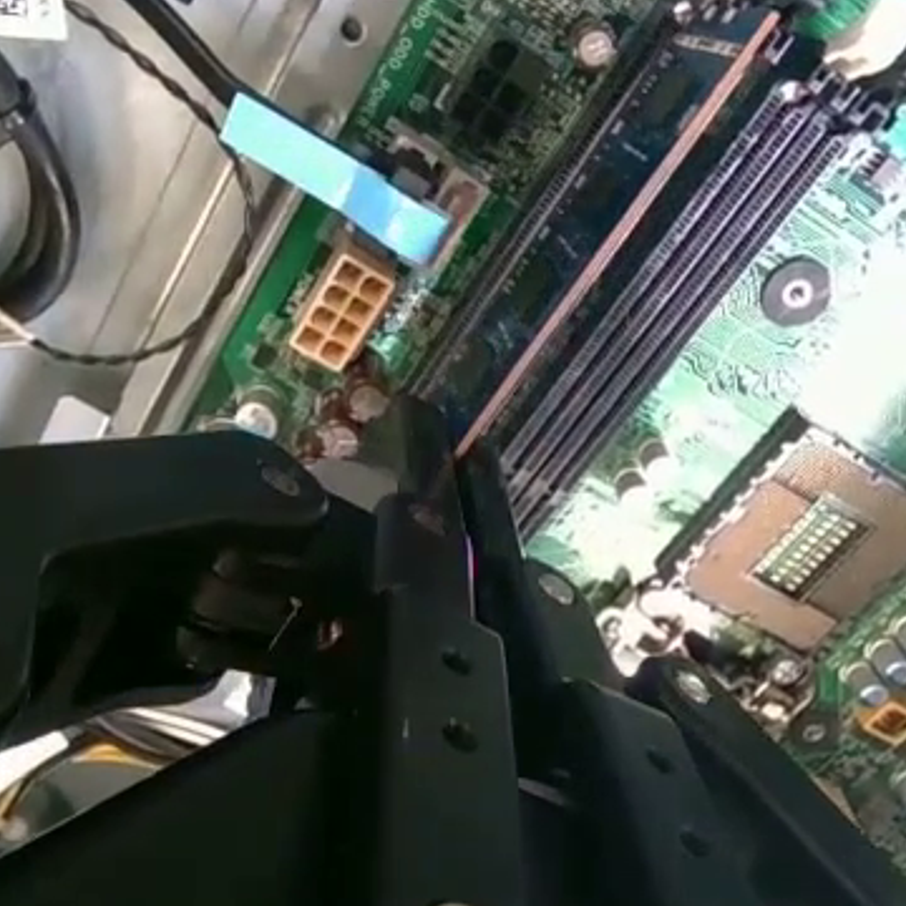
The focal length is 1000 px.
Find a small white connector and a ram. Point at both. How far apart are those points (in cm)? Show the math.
Small white connector: pixel (343, 308), depth ≈ 16.0 cm
Ram: pixel (612, 232), depth ≈ 15.7 cm
Offset across the image ≈ 4.4 cm
Depth offset = 16.0 - 15.7 = 0.3 cm
Total distance = sqrt(offset across the image^2 + depth offset^2) = sqrt(4.4^2 + 0.3^2) = 4.4 cm
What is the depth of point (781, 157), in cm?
15.4
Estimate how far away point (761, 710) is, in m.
0.214
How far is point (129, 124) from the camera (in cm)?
17.0
